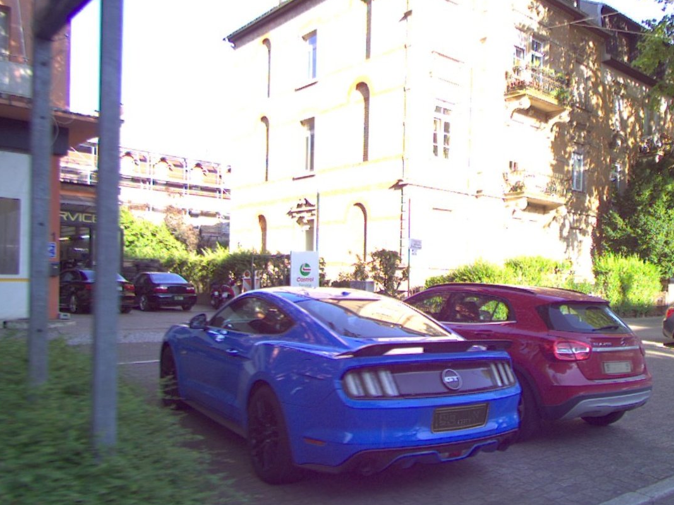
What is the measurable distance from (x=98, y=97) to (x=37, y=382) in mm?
1645

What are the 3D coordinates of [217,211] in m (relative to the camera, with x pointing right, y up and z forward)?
(-10.27, 3.33, 56.07)

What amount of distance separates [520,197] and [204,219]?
36.4m

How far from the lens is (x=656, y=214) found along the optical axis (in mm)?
26458

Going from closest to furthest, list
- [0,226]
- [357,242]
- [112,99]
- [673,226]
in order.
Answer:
[112,99]
[0,226]
[357,242]
[673,226]

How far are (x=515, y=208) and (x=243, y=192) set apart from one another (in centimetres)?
1363

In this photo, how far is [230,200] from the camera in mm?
32504

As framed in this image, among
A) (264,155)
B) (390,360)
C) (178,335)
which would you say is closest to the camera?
(390,360)

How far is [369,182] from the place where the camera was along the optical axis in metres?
23.6

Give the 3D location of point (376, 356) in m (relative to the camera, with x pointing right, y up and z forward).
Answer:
(0.27, -0.66, 4.07)

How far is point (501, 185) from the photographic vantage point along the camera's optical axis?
80.3 ft

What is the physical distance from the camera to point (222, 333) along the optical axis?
5.73 meters

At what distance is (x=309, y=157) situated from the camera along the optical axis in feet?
89.3

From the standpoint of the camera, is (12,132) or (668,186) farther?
(668,186)

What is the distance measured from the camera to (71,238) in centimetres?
3069

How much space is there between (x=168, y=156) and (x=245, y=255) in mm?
33475

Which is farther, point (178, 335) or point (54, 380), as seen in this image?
point (178, 335)

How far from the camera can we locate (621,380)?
5.66m

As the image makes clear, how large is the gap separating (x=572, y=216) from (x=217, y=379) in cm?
2545

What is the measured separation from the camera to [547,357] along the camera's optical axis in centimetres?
563

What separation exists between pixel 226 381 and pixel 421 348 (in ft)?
6.68

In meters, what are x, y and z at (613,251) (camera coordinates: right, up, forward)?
(13.01, 0.06, 28.54)
